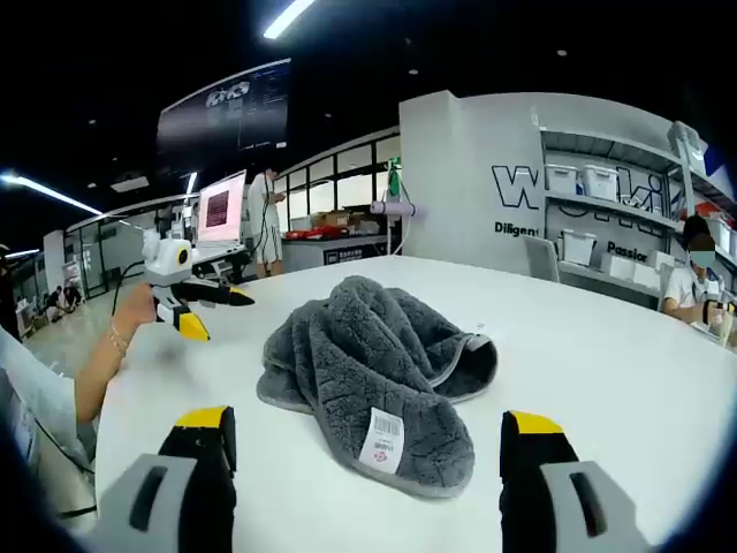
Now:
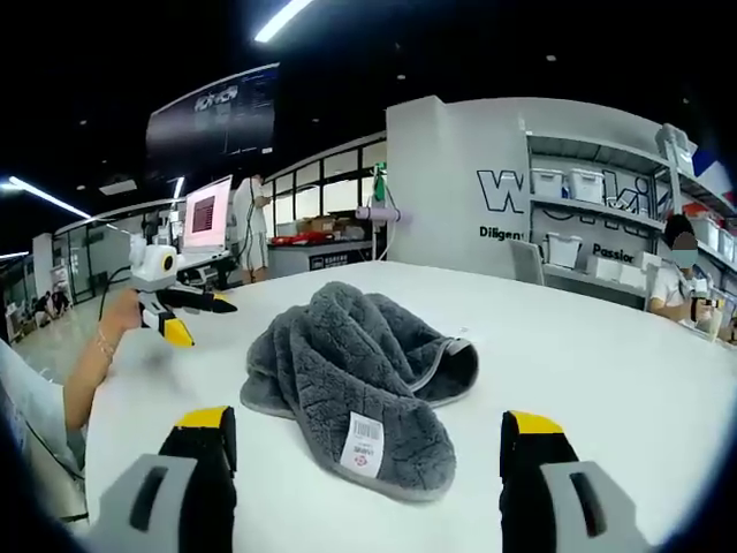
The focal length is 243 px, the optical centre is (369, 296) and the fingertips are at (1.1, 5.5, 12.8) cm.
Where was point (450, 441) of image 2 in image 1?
[470, 437]
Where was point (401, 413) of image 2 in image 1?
[421, 409]
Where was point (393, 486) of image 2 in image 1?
[411, 483]
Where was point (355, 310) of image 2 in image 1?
[376, 304]
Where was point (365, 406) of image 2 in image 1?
[386, 401]
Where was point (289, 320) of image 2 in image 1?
[308, 315]
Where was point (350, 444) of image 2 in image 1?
[370, 439]
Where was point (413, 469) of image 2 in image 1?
[433, 466]
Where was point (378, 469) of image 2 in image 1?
[397, 465]
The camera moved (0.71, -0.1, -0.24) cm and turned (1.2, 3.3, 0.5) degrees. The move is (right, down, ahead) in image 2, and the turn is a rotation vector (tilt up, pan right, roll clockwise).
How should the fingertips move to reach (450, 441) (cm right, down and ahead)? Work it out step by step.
Match in image 1: (470, 437)
Lens distortion: too large to triangulate
Estimated depth ≈ 17.2 cm
Right of the camera ≈ 6.9 cm
Down from the camera ≈ 12.3 cm
Offset = (right, down, depth) - fingertips = (6.9, 12.3, 17.2) - (1.1, 5.5, 12.8) = (5.8, 6.8, 4.4) cm
Between the fingers? no
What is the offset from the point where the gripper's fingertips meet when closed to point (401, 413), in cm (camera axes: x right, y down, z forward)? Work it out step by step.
Match in image 1: (421, 409)
Lens distortion: small
Without the rotation = (421, 409) rotated by (-1.2, -3.3, -0.5) degrees = (408, 414)
Disparity in x = 408 - 401 = 7 px, too small to triangulate
Estimated depth ≈ 19.5 cm
Right of the camera ≈ 2.8 cm
Down from the camera ≈ 10.2 cm
Offset = (right, down, depth) - fingertips = (2.8, 10.2, 19.5) - (1.1, 5.5, 12.8) = (1.7, 4.7, 6.7) cm
Between the fingers? no
